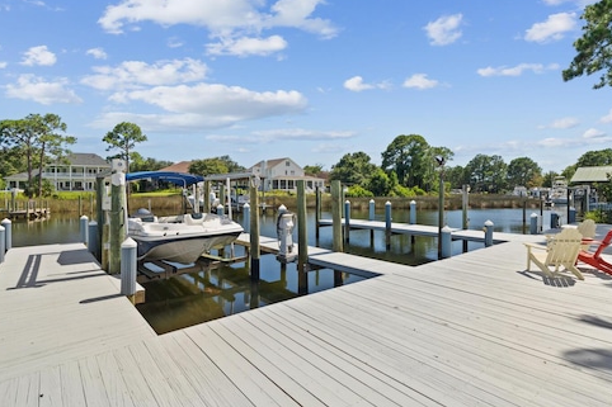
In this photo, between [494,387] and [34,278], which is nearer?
[494,387]

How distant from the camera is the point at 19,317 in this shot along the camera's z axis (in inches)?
191

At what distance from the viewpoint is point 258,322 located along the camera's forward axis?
4403 millimetres

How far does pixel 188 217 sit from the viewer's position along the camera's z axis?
9.15 m

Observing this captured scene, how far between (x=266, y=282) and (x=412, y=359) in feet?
22.9

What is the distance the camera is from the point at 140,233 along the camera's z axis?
8.24m

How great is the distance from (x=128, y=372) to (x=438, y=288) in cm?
423

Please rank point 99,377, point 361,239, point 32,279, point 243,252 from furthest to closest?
point 361,239, point 243,252, point 32,279, point 99,377

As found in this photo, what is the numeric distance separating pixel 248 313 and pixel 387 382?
7.36 feet

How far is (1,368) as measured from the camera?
3.45 meters

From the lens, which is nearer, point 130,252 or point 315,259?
point 130,252

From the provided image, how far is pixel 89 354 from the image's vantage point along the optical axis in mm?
3687

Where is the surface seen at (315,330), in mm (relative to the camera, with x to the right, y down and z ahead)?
(107, 1366, 4116)

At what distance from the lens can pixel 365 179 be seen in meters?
47.1

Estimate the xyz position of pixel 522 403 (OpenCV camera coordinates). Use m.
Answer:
(1.47, 1.36, 2.58)

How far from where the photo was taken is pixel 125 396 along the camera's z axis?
2861mm

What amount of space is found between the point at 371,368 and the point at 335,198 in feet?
26.1

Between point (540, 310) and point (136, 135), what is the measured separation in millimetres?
49246

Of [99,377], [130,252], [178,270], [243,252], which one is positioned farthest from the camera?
[243,252]

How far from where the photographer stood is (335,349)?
11.8 feet

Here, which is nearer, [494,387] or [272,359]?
[494,387]

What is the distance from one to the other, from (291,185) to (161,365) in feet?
161

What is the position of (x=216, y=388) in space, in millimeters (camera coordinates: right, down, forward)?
(-678, 1404, 2921)
